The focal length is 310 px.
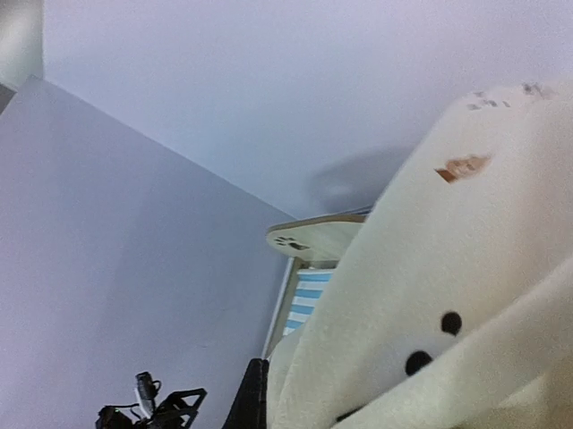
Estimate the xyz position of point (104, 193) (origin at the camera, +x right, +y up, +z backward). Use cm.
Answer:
(-45.7, 5.6, -71.0)

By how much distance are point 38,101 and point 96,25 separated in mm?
355

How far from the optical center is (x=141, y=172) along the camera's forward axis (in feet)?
2.552

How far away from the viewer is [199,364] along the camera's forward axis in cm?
77.0

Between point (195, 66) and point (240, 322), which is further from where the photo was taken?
point (240, 322)

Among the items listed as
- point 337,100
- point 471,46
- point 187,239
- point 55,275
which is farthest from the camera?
point 187,239

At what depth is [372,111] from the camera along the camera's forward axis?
1.652 feet

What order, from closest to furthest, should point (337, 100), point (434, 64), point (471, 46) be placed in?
point (471, 46), point (434, 64), point (337, 100)

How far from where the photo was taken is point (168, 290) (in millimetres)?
769

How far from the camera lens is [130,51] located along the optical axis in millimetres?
503

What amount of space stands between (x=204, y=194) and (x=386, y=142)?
0.532 metres

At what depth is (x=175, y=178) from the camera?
830 mm

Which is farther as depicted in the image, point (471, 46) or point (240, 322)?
point (240, 322)

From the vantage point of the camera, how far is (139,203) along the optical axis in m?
0.763

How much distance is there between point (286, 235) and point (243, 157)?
0.282 metres

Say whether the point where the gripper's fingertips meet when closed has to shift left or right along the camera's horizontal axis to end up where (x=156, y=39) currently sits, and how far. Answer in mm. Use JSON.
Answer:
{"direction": "left", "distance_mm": 225}

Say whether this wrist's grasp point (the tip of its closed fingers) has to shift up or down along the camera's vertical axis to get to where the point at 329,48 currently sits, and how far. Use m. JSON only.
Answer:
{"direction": "up", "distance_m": 0.302}

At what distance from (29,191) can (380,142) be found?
829mm

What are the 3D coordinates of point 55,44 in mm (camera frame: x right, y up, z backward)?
(-520, 395, -501)

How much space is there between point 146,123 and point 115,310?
49.3 centimetres

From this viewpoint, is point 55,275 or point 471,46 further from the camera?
point 55,275

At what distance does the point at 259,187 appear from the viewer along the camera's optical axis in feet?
2.960

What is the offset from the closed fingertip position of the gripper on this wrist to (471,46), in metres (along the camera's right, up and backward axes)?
(0.261, 0.282, -0.227)

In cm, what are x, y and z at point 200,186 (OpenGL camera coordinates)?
(-23.0, 8.4, -87.2)

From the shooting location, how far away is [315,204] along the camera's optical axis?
0.899 m

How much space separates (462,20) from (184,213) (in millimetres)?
776

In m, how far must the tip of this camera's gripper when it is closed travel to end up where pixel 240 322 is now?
0.826
